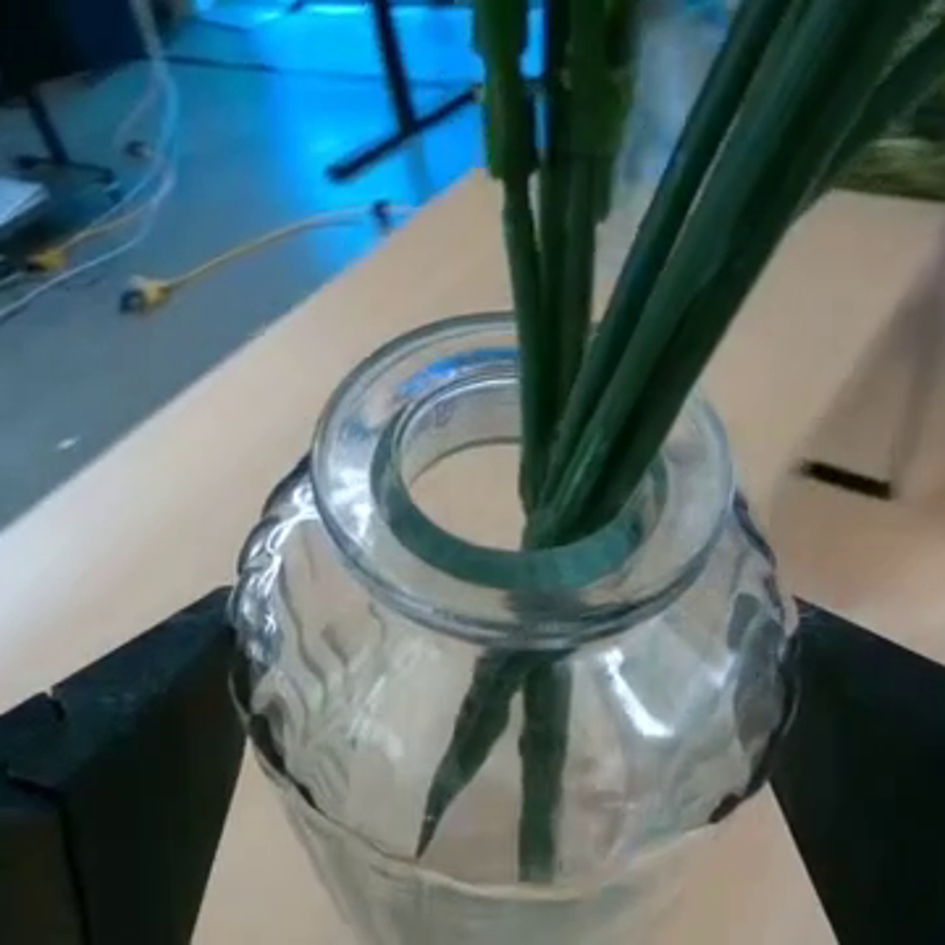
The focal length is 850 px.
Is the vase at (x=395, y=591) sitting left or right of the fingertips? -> Left
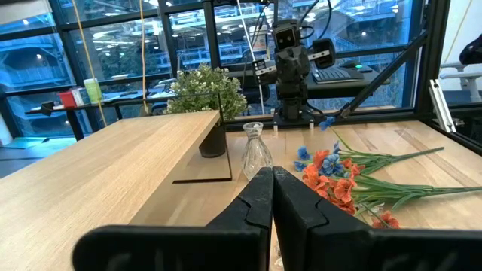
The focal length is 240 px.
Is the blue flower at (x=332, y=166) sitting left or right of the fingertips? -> Right
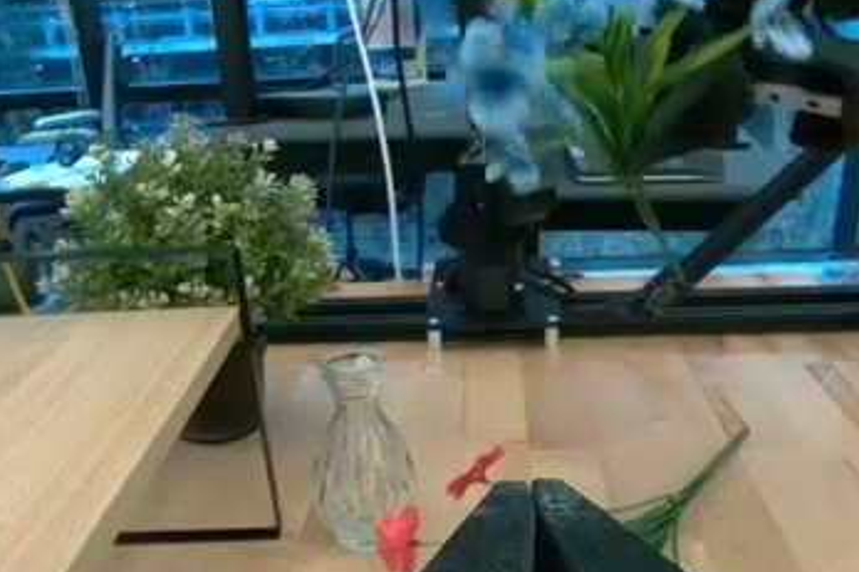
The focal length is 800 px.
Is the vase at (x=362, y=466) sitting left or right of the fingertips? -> Left
